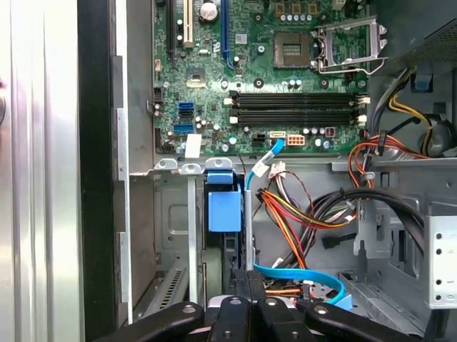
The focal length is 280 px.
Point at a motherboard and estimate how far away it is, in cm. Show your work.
Location: (240, 82)
Endpoints: (153, 78), (366, 78)
Apparent size = 366 - 153 = 213 px
Actual size ≈ 24.5 cm
Depth = focal length × actual size / apparent size = 280 × 24.5 / 213 = 32.2 cm
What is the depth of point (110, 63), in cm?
16.9
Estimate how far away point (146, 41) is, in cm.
30.4
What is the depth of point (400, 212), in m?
0.246
